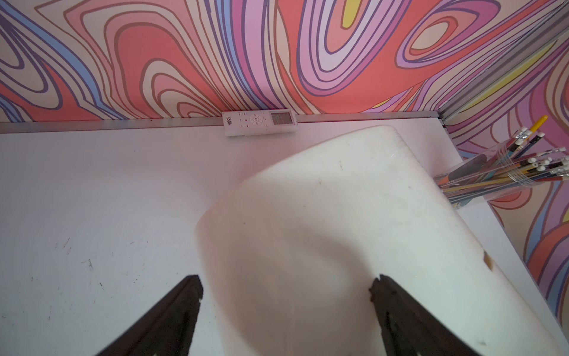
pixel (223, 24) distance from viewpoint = 11in
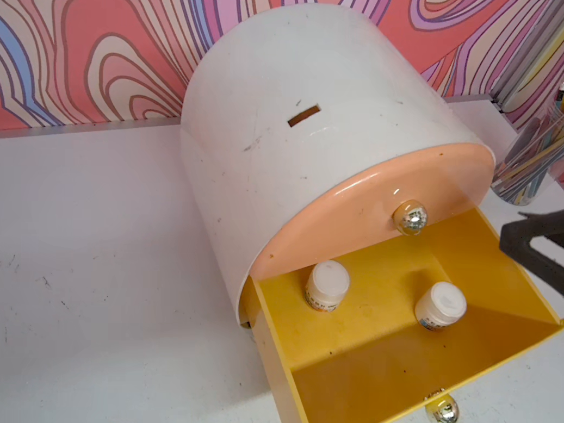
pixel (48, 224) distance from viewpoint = 17in
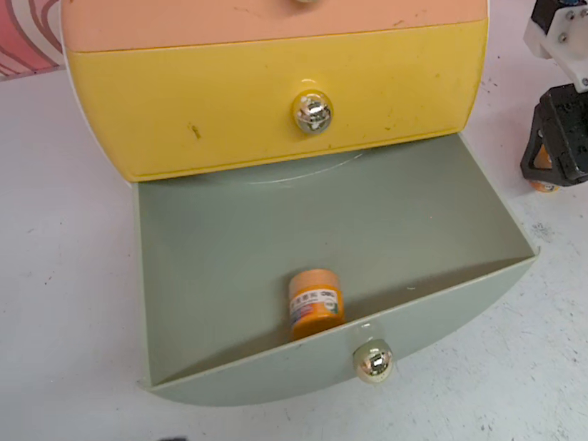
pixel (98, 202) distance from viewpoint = 17in
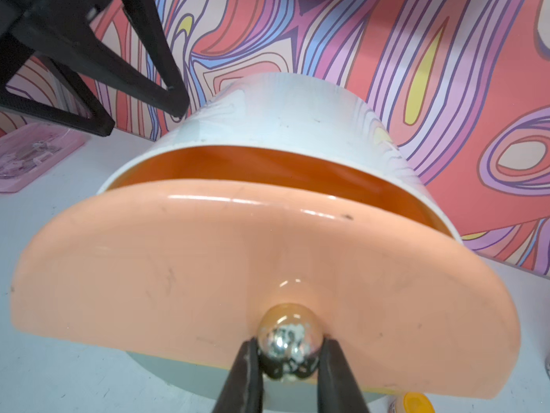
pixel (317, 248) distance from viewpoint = 3in
